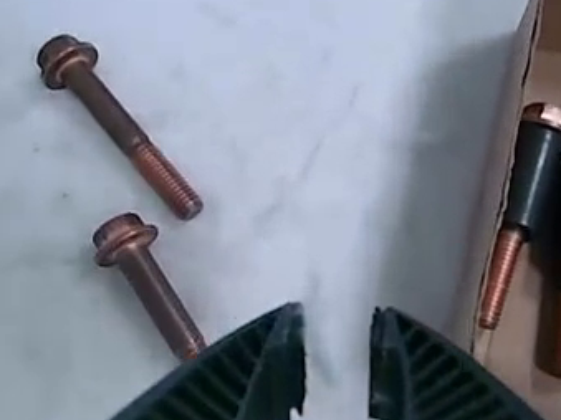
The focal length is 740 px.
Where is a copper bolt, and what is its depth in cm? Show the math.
Pixel: (65, 57)
Opposite edges: (46, 42), (196, 192)
Apparent span = √((196 - 46)² + (192 - 42)²) = 212 px
Actual span ≈ 6.9 cm
Distance from the camera = focal length · actual span / apparent span = 740 · 6.9 / 212 = 24.1 cm
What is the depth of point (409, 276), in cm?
24.4
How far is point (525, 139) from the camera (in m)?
0.237
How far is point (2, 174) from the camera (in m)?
0.248
